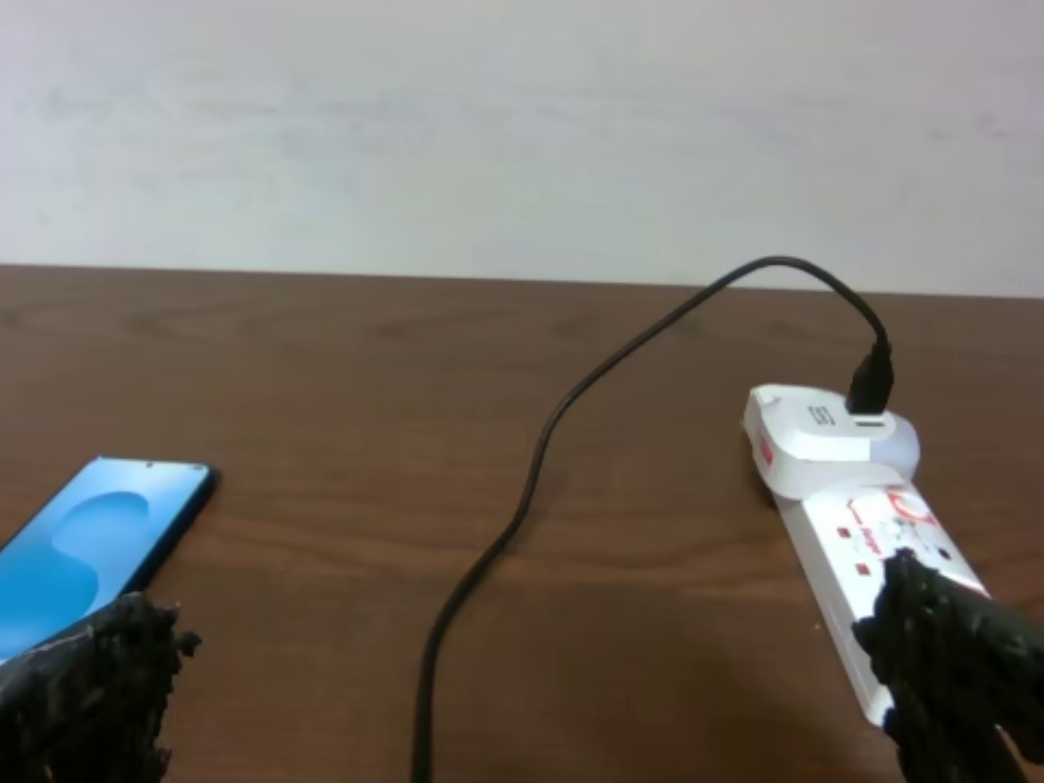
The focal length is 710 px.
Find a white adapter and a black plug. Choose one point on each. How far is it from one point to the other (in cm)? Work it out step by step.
White adapter: at (836, 457), depth ≈ 31.6 cm
Black plug: at (868, 392), depth ≈ 33.0 cm
Difference across the image ≈ 3.7 cm
Depth difference = 33.0 - 31.6 = 1.4 cm
Total distance = sqrt(difference across the image^2 + depth difference^2) = sqrt(3.7^2 + 1.4^2) = 4.0 cm
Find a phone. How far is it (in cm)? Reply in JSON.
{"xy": [85, 553], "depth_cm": 32.2}
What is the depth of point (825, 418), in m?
0.328
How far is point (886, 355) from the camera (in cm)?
32.4
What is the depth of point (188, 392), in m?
0.457
